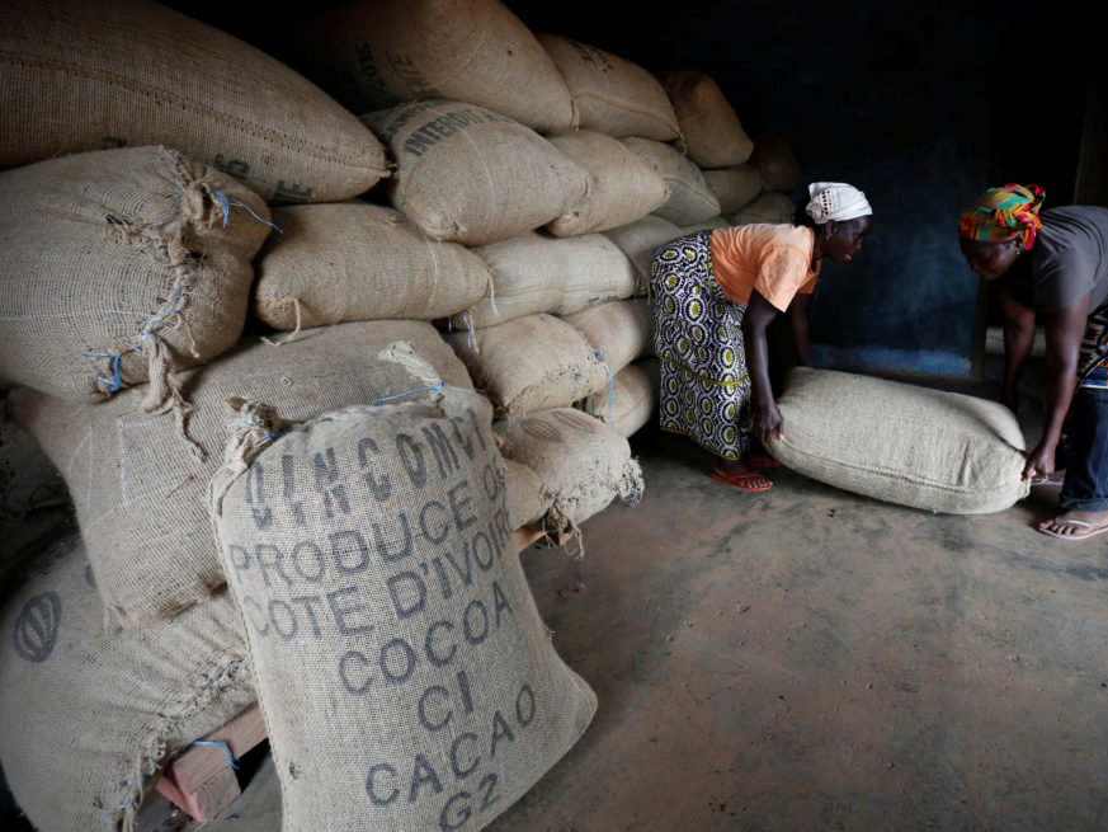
From the viewpoint of this photo, the burlap sack located at <169, 478> is 137 cm away.
The width of the colorful patterned head wrap located at <1004, 215> is 19 cm.
